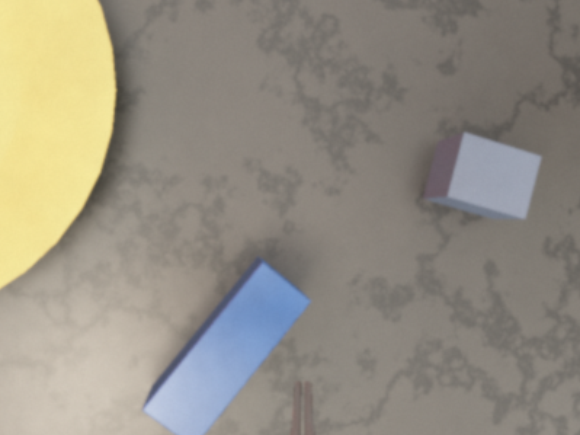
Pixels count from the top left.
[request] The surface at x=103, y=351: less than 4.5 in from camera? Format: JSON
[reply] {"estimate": false}
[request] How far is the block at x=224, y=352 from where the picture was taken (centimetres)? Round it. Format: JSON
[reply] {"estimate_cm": 25}
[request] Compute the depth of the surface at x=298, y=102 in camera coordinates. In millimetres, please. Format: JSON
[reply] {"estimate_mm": 293}
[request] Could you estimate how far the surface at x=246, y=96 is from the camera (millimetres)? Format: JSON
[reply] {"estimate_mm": 290}
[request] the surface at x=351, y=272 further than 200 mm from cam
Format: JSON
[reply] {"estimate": true}
